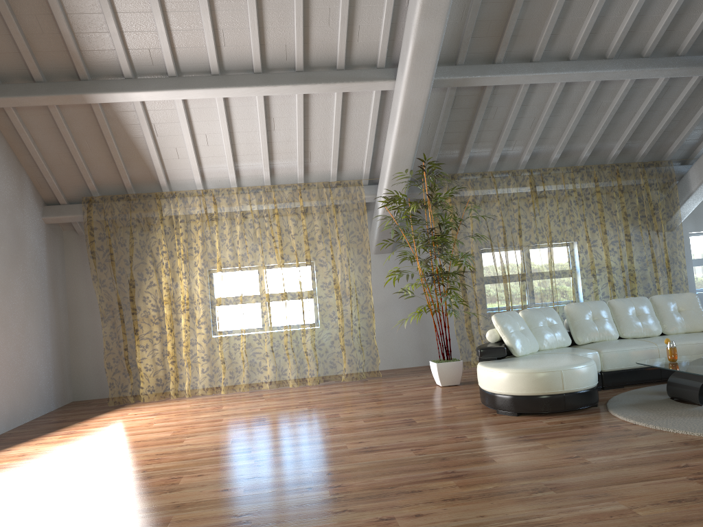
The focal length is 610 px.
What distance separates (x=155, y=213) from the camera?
16.0 m

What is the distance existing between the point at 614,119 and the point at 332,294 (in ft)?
26.2

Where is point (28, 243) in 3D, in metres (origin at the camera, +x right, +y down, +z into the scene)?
(-3.75, -0.23, 7.06)

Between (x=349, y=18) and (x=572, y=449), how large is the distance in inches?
171

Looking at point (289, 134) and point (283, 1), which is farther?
point (289, 134)

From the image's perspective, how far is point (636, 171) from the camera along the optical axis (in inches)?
515

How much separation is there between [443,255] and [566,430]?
2.62 meters

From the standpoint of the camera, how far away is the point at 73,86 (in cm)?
597

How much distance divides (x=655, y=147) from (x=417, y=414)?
558 cm

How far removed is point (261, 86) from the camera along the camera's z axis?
6155 mm

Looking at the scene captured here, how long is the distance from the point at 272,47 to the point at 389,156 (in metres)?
1.75

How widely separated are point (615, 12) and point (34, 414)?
25.0 feet

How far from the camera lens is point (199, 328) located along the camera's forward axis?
50.4 ft

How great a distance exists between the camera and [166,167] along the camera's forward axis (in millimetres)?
7398

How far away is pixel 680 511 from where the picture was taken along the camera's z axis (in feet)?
8.53

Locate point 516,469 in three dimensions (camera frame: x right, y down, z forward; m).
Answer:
(0.92, 1.15, 3.40)

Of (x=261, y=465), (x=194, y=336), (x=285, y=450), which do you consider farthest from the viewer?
(x=194, y=336)

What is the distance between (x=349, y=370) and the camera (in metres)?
13.7

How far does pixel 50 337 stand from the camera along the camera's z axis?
7.50m

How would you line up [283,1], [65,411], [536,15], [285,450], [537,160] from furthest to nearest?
[537,160], [65,411], [536,15], [283,1], [285,450]

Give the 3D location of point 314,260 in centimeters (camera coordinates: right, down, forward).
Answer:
(-88, -7, 1459)

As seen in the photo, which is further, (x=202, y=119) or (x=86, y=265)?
(x=86, y=265)

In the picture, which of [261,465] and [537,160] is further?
[537,160]
